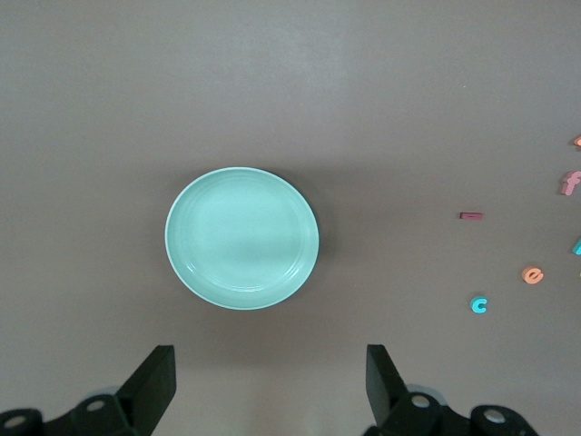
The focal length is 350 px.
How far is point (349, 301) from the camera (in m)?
0.516
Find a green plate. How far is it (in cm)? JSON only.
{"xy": [242, 232], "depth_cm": 47.3}
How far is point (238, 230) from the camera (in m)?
0.472
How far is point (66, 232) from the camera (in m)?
0.470
